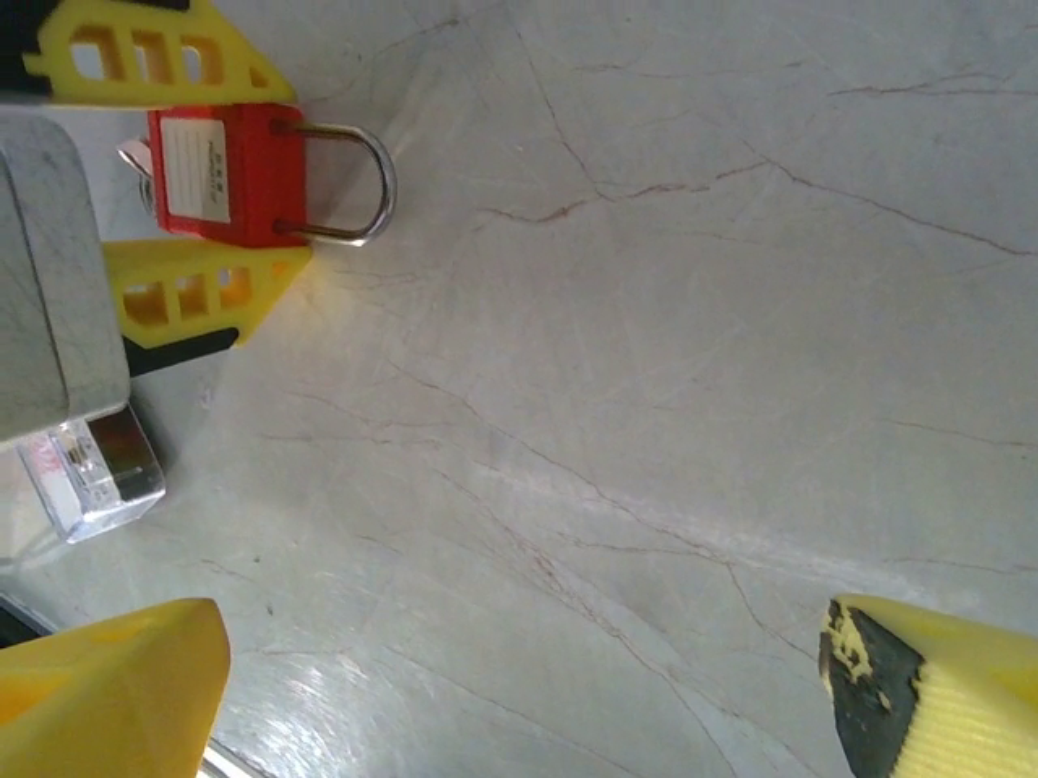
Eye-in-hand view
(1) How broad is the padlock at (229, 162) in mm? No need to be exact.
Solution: Roughly 38 mm
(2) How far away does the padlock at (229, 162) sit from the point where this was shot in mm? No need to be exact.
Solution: Roughly 170 mm
